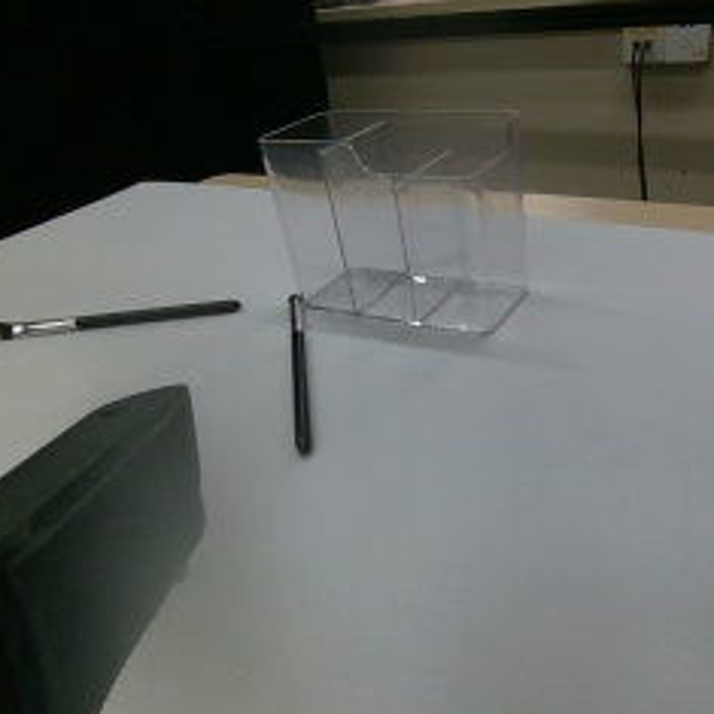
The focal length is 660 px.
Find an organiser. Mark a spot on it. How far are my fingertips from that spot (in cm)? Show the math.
Where the fingertips would meet: at (510, 401), depth ≈ 11.2 cm
Organiser: at (393, 180), depth ≈ 31.6 cm
Ahead = object depth - fingertip depth = 31.6 - 11.2 = 20.4 cm
Right of the fingertips ≈ -4.0 cm
Down from the fingertips ≈ -9.3 cm
Distance = sqrt(ahead^2 + right^2 + down^2) = sqrt(20.4^2 + (-4.0)^2 + (-9.3)^2) = 22.8 cm
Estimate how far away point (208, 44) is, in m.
1.12
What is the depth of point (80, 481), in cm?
6.6
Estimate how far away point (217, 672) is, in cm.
19.6
